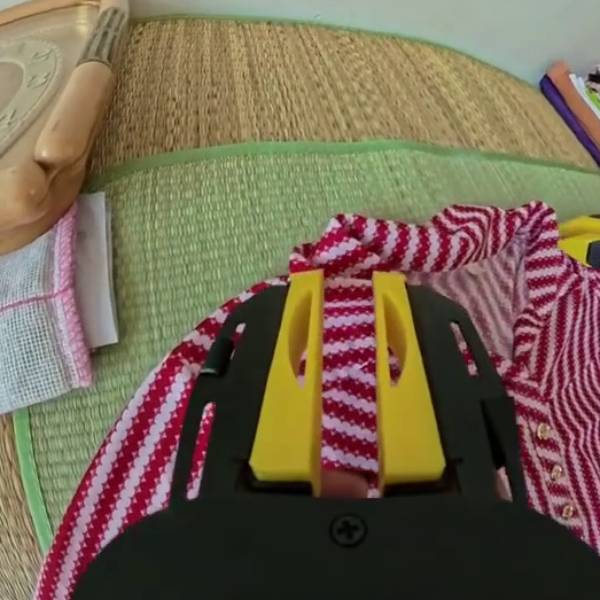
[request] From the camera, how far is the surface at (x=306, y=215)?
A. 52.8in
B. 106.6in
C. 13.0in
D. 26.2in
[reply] C
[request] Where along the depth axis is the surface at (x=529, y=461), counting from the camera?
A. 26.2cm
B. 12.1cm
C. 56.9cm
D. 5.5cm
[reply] A
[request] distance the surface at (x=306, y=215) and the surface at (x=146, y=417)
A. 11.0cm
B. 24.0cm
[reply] B
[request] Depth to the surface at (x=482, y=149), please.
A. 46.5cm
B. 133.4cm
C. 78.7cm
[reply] A
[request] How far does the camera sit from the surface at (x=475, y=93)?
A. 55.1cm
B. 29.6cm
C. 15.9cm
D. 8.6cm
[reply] A
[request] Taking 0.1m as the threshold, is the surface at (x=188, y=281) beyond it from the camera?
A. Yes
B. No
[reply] A
